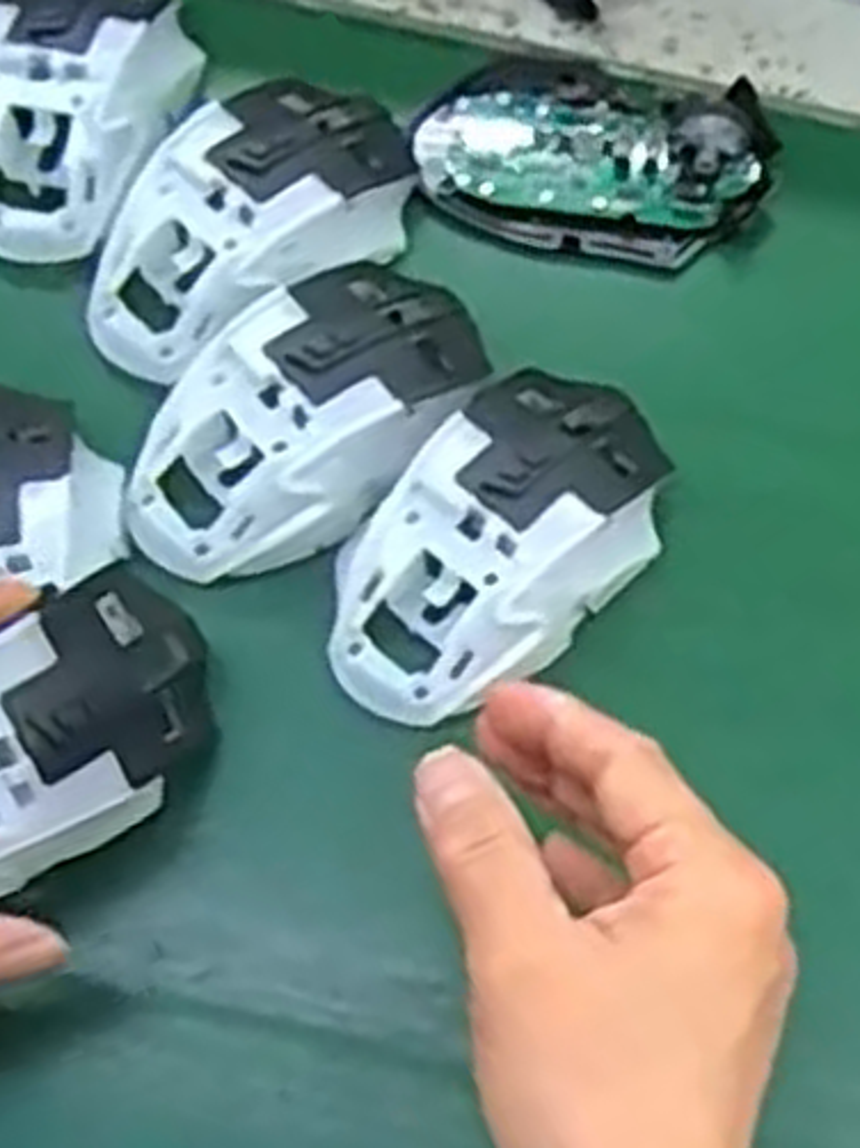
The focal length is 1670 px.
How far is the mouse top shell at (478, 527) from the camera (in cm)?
47.7
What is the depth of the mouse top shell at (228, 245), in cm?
51.6
